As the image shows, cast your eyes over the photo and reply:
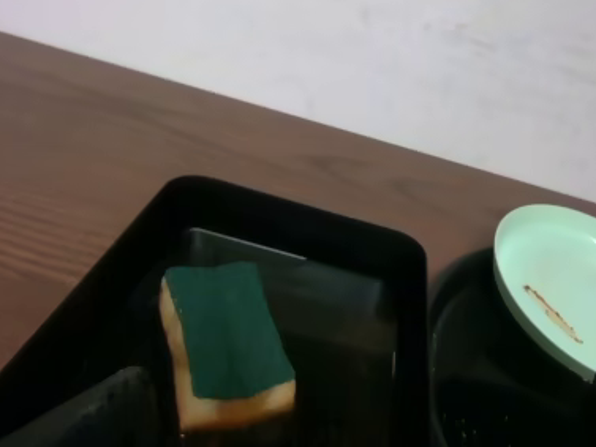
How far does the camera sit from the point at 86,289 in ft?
0.936

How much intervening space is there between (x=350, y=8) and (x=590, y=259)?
35.0cm

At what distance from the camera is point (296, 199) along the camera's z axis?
18.38 inches

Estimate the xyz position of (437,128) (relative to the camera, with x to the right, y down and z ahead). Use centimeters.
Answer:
(16.5, -11.2, 59.0)

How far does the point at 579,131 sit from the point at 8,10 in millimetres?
663

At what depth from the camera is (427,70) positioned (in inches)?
21.87

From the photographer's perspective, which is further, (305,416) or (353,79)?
(353,79)

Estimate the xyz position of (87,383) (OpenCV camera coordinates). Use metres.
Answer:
(-0.106, 0.081, 0.280)

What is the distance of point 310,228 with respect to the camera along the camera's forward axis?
14.98 inches

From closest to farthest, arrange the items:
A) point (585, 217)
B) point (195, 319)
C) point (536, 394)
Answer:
point (195, 319) < point (536, 394) < point (585, 217)

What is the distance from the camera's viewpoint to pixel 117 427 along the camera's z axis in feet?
0.289

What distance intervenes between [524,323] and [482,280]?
71mm

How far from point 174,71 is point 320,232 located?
0.337m

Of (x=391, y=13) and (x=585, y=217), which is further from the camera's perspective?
(x=391, y=13)

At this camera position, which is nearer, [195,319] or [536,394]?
[195,319]

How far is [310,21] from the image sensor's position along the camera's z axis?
0.553m

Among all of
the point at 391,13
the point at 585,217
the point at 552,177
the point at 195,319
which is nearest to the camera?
the point at 195,319

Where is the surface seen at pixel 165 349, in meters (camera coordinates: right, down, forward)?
(-0.073, 0.071, 0.304)

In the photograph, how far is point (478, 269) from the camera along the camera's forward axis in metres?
0.417

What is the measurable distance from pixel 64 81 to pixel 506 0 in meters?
0.465

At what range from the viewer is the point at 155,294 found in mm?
338

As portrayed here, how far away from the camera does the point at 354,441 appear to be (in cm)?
27.6

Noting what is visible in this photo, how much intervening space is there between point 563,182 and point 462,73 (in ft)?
0.631
